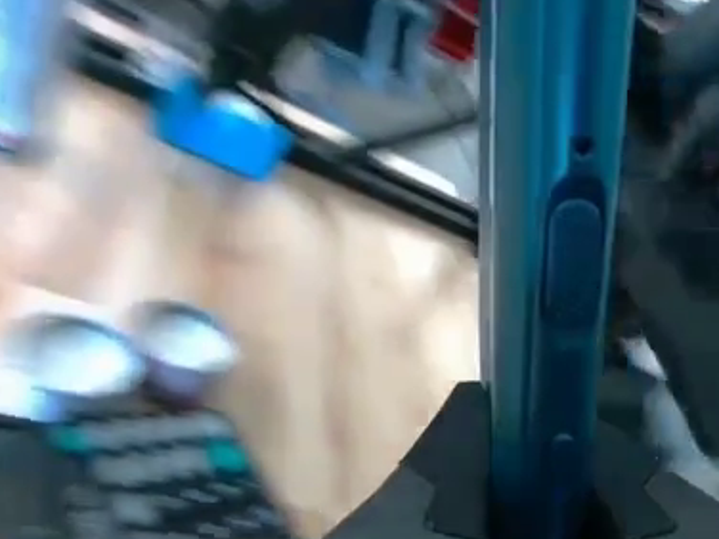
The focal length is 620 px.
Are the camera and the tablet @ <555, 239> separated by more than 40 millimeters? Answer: Yes
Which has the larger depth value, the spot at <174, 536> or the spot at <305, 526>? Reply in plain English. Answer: That would be the spot at <305, 526>.
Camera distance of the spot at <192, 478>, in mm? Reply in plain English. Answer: Maybe 341 millimeters.
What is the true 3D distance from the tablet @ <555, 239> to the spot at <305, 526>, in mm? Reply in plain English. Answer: Close to 357 millimeters.
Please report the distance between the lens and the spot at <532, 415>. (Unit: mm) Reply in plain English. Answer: Approximately 65 millimeters.
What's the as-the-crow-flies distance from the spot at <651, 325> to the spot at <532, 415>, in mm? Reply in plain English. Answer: It comes to 150 millimeters.
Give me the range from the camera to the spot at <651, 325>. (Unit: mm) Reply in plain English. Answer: 194 millimeters from the camera.
